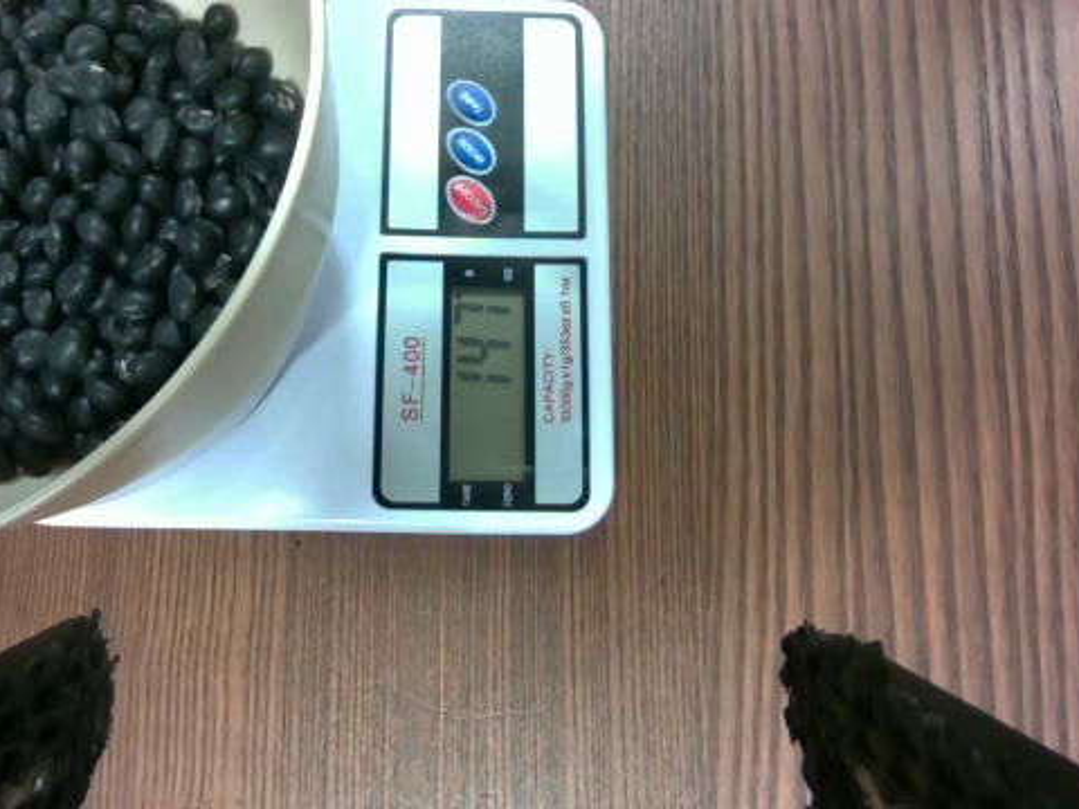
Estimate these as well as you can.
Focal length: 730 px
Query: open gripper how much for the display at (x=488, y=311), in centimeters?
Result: It's about 2.0 centimeters across.
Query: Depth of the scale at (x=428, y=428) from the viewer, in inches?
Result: 7.5 inches, roughly.
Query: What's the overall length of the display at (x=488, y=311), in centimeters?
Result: Roughly 5.2 centimeters.
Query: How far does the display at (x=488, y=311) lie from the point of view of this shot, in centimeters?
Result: It's about 19.6 centimeters away.
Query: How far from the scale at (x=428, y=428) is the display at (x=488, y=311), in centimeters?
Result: Close to 3.5 centimeters.
